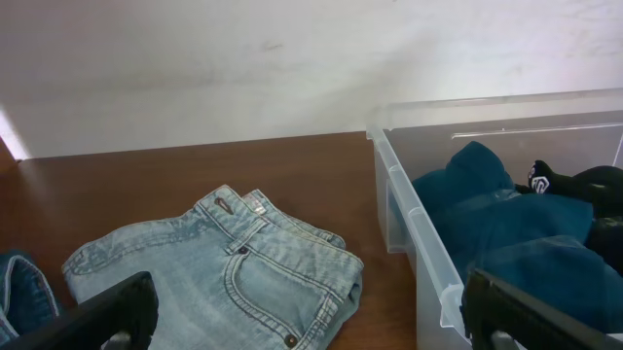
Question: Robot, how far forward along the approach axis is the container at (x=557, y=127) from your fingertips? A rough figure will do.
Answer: 0.27 metres

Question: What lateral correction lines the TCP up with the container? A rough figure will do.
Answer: 0.28 metres right

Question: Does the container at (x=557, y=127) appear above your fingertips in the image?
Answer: yes

